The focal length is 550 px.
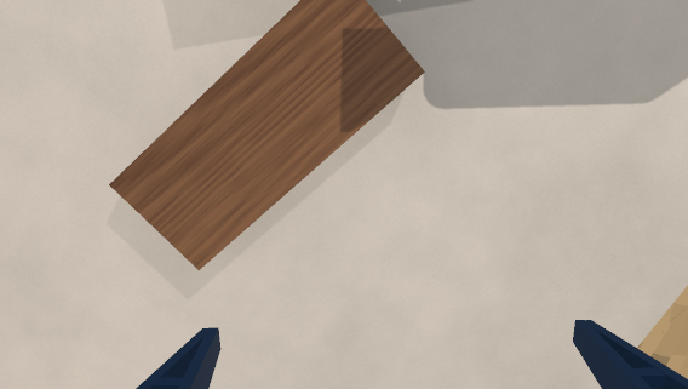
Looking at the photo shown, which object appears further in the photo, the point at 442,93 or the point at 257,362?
the point at 257,362

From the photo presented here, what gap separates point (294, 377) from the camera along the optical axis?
25.8 cm

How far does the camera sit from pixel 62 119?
0.223 metres

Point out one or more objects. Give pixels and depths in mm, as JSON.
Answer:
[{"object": "block", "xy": [269, 120], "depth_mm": 198}]

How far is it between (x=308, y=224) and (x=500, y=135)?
0.088 m

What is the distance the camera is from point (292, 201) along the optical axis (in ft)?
0.769

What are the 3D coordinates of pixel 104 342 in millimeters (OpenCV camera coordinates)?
(-110, 68, 252)

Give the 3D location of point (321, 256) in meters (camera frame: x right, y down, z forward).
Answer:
(-0.010, 0.027, 0.241)

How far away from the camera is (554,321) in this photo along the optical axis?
0.826 ft

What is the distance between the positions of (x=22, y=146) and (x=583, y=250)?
24.1 cm

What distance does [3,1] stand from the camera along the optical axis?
0.211m

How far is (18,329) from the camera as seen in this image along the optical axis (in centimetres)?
25.0

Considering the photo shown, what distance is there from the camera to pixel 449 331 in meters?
0.253

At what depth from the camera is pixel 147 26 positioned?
0.214m

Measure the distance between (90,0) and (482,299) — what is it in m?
0.203
